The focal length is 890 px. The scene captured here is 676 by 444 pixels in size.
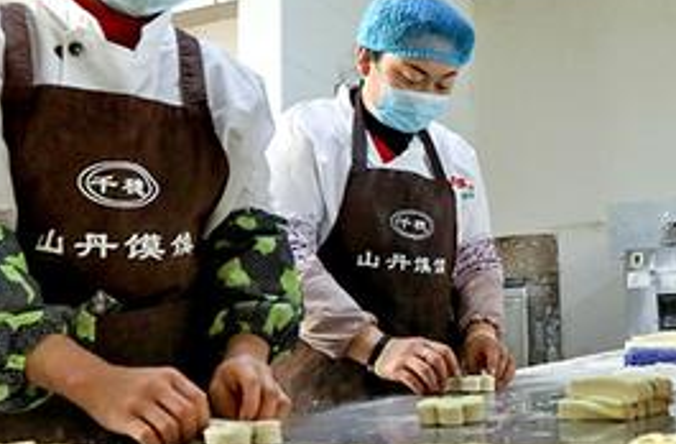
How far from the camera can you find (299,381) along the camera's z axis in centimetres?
226

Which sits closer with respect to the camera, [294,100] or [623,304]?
[294,100]

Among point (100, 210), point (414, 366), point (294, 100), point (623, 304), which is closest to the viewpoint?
point (100, 210)

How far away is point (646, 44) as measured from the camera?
16.7 ft

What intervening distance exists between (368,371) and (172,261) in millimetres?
777

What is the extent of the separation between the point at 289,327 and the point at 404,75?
100 cm

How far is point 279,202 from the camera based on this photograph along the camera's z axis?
2.41 m

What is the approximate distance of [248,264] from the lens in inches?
67.5

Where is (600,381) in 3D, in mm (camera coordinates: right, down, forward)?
(425, 260, 1390)

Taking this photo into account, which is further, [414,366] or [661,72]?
[661,72]

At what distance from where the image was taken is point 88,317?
5.04ft

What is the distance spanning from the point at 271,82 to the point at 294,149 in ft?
3.56

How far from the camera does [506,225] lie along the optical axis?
541cm

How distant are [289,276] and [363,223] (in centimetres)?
67

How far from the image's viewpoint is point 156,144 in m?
1.64

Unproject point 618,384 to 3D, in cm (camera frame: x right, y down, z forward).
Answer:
(44, 26, 136)

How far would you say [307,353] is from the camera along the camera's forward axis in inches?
90.1

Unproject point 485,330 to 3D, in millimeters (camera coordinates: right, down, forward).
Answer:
(404, 295, 2382)

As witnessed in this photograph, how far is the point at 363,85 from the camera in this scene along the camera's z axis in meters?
2.62

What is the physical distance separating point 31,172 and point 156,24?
0.39 m

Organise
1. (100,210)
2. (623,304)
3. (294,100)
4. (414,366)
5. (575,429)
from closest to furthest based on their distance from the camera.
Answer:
(575,429), (100,210), (414,366), (294,100), (623,304)

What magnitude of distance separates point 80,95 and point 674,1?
433cm

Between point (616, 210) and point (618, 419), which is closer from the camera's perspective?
point (618, 419)
